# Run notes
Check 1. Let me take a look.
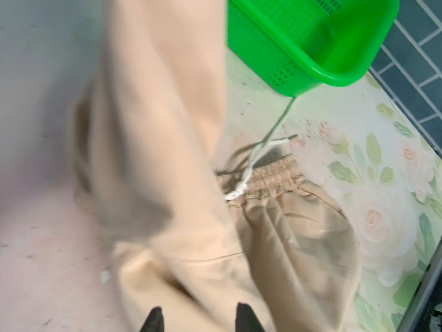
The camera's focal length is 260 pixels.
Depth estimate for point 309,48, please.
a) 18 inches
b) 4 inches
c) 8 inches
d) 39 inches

a)

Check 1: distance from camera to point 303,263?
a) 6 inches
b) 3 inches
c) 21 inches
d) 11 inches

d)

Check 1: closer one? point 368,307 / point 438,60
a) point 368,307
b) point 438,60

a)

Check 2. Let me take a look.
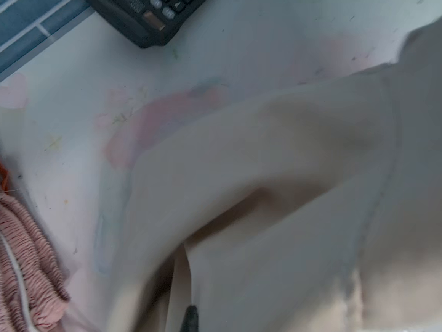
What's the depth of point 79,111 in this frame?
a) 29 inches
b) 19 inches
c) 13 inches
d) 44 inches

c)

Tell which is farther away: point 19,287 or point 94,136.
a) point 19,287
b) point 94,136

b)

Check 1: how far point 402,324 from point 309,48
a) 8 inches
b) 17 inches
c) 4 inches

b)

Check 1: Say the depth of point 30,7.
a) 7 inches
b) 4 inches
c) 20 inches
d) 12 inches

d)

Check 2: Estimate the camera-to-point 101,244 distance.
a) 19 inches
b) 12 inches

b)

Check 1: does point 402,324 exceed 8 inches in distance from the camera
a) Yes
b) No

a)

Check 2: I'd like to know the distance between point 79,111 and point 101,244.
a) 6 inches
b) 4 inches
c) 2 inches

a)

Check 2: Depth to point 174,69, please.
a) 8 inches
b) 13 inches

b)

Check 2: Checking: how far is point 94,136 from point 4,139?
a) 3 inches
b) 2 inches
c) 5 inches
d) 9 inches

c)

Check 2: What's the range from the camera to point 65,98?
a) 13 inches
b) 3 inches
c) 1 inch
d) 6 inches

a)

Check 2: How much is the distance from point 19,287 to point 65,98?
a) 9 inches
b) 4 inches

a)

